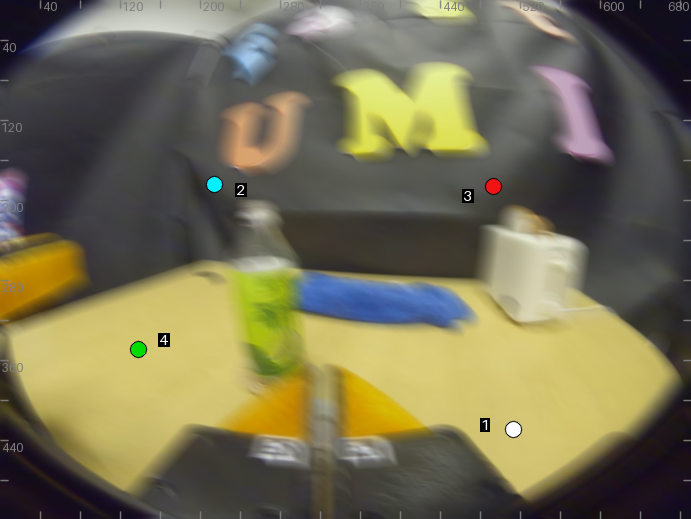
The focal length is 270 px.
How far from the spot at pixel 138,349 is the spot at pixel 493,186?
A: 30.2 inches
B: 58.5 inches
A
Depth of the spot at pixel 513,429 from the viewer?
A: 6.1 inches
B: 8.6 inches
A
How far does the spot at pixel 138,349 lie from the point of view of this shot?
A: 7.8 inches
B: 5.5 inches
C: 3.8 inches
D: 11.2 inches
D
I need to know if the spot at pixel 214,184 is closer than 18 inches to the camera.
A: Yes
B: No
B
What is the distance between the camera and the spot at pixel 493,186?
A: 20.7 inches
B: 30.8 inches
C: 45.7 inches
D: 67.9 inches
A
